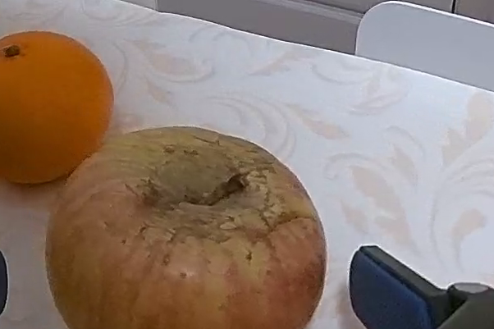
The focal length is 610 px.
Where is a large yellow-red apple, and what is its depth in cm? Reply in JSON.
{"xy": [184, 258], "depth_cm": 11.2}
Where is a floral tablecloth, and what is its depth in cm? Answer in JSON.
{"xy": [455, 163], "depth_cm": 21.6}
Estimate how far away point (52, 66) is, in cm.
21.3
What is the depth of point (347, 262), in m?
0.19
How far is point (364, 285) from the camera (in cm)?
12.8
